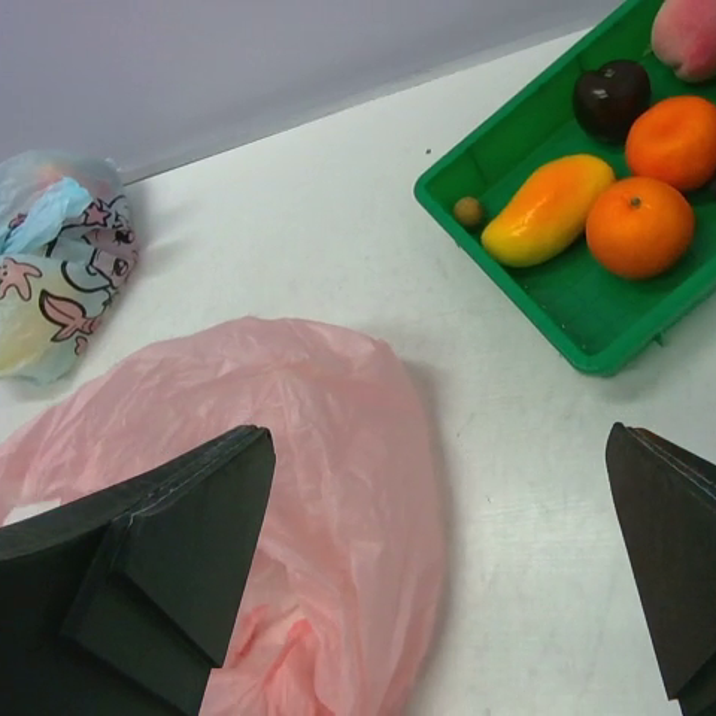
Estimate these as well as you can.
Width-wise, the dark plum at (610, 97) comes in at 5.7 cm.
Of the tray at (622, 358) and the yellow-orange mango at (546, 209), the one farther from the camera is the yellow-orange mango.
Seen from the camera, the dark plum at (610, 97) lies at a depth of 46.8 cm.
The estimated distance from the pink peach at (698, 35) to the pink bag at (308, 433) is 41.9 cm.
